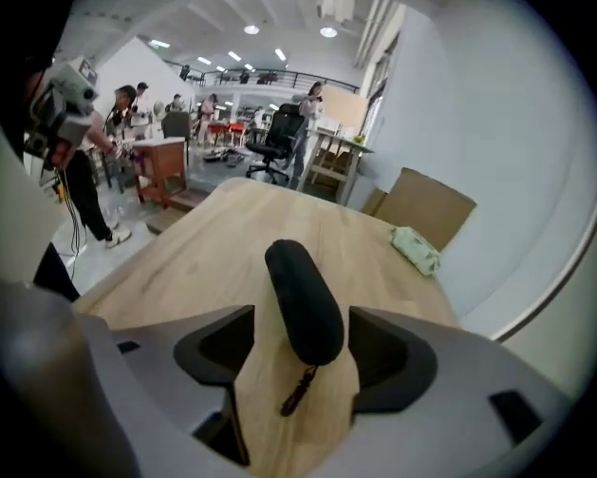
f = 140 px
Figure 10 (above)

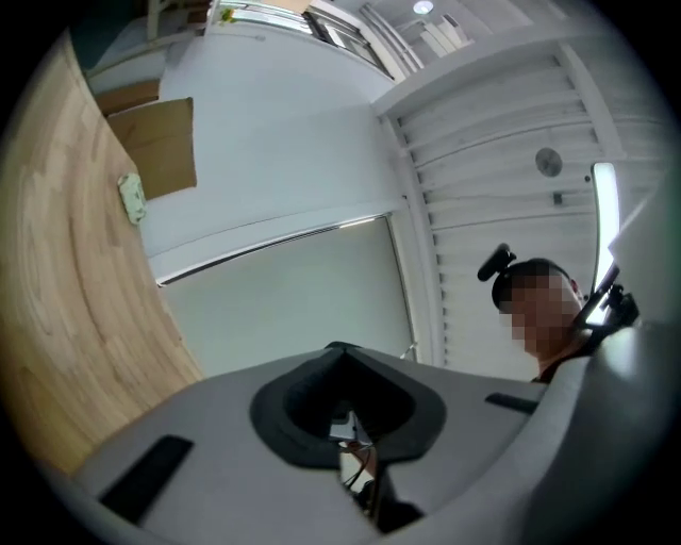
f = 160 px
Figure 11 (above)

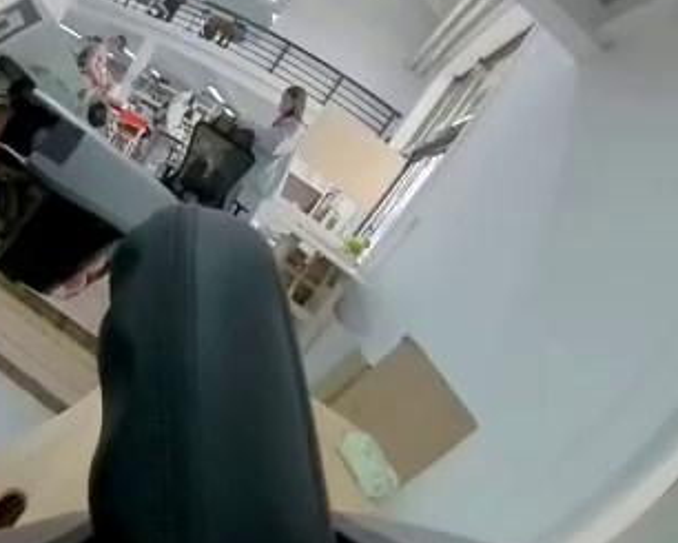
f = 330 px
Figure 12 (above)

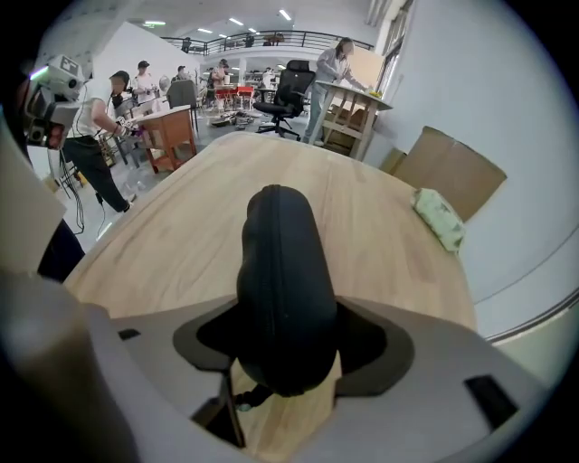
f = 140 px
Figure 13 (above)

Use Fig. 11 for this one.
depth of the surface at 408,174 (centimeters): 136.0
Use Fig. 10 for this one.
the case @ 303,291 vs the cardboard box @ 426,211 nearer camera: case
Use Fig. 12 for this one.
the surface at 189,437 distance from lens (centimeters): 6.6
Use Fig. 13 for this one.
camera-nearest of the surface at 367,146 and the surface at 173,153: surface at 367,146
